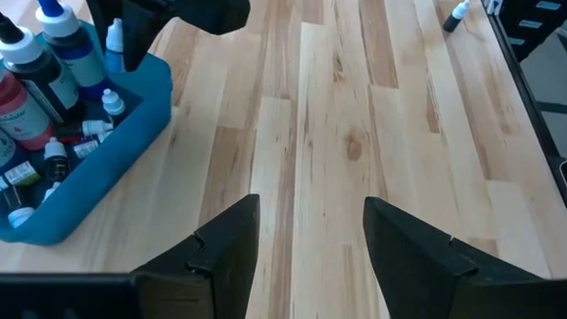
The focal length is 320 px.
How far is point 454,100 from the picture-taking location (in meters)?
0.43

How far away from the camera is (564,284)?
0.134 ft

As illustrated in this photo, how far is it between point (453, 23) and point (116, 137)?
51.1 cm

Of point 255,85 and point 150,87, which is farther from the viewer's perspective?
point 255,85

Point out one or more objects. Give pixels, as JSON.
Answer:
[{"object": "tub", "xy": [91, 145]}]

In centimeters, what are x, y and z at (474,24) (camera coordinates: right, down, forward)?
(32.7, -23.3, 53.4)

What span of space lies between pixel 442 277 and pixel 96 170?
27.0 centimetres

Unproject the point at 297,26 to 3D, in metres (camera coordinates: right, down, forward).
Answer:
(0.020, -0.194, 0.460)

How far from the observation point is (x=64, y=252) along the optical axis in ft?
0.89

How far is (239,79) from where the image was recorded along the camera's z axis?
0.39 metres

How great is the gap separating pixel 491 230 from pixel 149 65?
1.291 feet

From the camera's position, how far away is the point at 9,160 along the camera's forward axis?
0.901ft

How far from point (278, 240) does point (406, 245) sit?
233mm

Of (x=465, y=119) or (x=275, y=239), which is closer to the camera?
(x=275, y=239)

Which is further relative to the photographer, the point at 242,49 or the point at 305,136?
the point at 242,49

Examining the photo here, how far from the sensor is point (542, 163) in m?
0.40

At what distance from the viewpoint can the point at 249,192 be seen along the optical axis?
0.32m

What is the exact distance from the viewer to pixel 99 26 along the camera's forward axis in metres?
0.27
